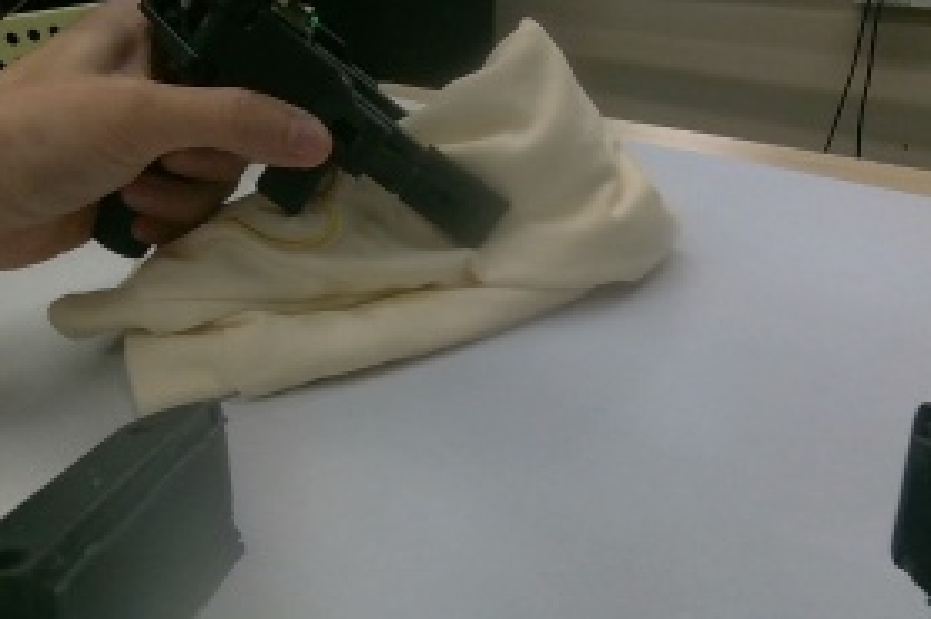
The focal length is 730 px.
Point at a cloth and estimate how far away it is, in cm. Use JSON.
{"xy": [276, 302], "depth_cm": 26.1}
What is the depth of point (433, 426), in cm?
24.1
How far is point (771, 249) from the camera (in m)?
0.334
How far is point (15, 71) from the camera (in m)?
0.218
